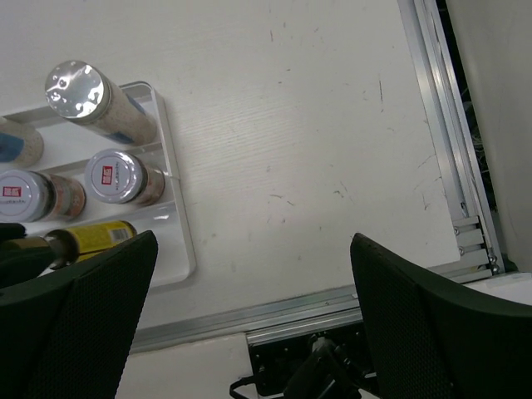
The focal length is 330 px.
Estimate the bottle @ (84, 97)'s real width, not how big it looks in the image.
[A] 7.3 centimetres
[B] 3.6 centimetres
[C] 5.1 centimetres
C
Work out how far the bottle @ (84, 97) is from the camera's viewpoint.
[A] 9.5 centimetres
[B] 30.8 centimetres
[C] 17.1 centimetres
B
